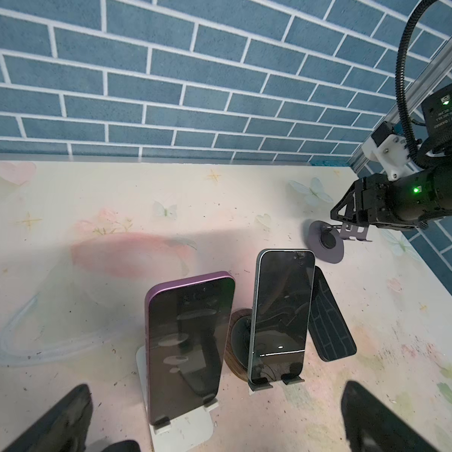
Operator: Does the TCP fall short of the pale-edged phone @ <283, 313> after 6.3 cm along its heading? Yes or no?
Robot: Yes.
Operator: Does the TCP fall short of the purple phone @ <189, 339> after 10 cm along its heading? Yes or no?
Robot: No.
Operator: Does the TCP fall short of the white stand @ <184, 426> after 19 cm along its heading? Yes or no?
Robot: No.
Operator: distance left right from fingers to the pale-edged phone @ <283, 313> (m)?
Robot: Right 0.07 m.
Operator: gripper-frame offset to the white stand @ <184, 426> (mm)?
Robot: Left 35 mm; down 203 mm; forward 99 mm.
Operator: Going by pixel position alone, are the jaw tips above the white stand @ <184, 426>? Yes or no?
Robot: Yes.
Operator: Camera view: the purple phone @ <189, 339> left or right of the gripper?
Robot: Left.
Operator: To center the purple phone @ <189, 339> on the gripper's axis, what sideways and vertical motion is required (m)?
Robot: Left 0.02 m; down 0.07 m.
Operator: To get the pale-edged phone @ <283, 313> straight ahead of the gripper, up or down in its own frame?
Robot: Down.
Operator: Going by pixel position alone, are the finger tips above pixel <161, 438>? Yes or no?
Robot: Yes.
